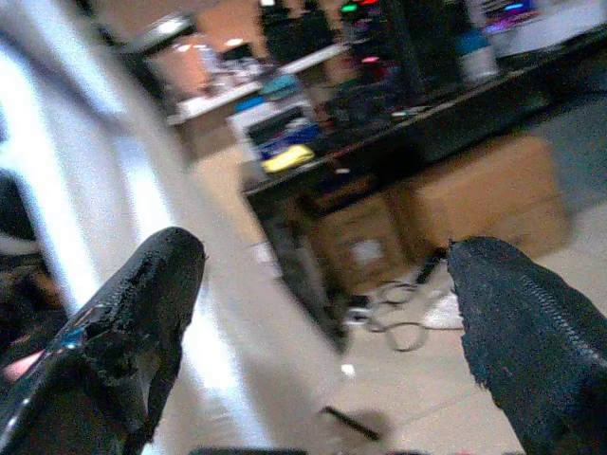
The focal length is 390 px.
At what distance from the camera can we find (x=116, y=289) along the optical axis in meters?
0.068

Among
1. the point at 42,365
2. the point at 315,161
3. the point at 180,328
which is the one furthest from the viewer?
the point at 315,161

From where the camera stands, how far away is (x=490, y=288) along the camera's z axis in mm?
82

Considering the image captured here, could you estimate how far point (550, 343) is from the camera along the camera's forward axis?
0.064 m

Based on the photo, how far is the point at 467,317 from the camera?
94 mm

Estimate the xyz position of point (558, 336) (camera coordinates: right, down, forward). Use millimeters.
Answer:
(43, 19, 63)

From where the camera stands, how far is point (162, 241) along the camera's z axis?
87mm

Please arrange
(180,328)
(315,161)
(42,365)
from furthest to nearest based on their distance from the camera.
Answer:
(315,161) > (180,328) > (42,365)

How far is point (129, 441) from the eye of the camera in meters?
0.069

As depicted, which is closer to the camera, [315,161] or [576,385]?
[576,385]

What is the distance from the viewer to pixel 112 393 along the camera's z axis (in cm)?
6.2

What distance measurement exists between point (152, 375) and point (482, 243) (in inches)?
3.34

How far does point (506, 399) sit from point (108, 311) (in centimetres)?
7.8

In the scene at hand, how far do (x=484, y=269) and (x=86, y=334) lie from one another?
8.0 cm

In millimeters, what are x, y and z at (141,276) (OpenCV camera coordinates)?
(-31, 10, 72)

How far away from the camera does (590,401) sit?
57 millimetres

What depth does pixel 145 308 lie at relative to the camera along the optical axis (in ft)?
0.227

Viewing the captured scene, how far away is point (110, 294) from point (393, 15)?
3.582 feet

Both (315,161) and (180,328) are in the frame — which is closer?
(180,328)

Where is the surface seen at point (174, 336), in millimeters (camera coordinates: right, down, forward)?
(-27, 23, 79)

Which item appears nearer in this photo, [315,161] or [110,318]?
[110,318]
